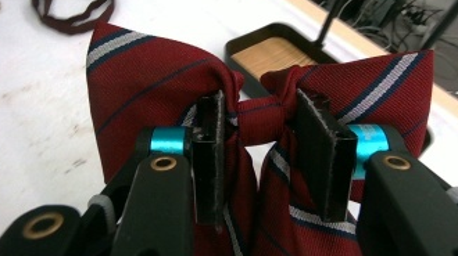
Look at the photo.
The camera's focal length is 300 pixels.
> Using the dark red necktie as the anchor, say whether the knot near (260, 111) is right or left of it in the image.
right
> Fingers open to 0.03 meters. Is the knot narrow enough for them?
yes
